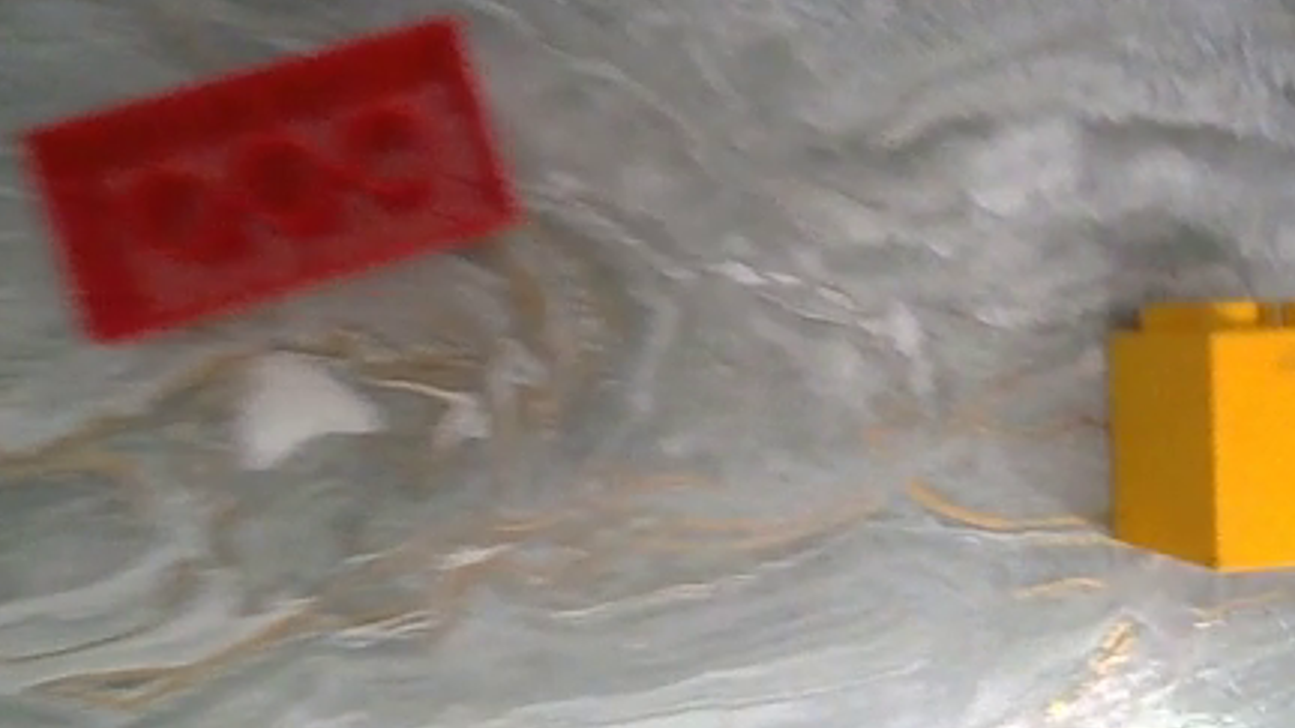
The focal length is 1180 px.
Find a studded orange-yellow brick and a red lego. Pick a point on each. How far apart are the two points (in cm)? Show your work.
Studded orange-yellow brick: at (1248, 420), depth: about 18.5 cm
Red lego: at (205, 199), depth: about 17.0 cm
Offset in the image plane: about 16.2 cm
Depth offset = 18.5 - 17.0 = 1.5 cm
Total distance = sqrt(offset in the image plane^2 + depth offset^2) = sqrt(16.2^2 + 1.5^2) = 16.3 cm
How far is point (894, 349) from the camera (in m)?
0.208
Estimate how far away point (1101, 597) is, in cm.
21.6
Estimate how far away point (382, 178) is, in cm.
17.4
